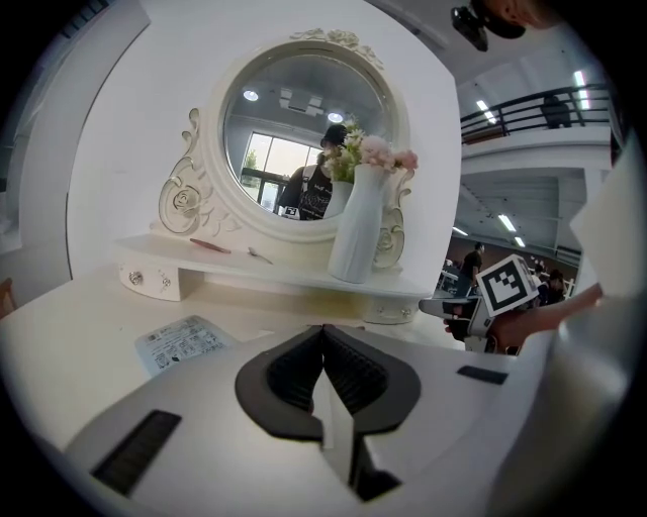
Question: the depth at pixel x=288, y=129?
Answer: Somewhere near 31.3 cm.

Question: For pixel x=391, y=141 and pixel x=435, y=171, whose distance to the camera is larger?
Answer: Pixel x=435, y=171 sits farther back.

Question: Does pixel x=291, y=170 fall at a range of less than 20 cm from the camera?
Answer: no

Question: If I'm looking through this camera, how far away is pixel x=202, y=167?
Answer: 25.9 cm, roughly.

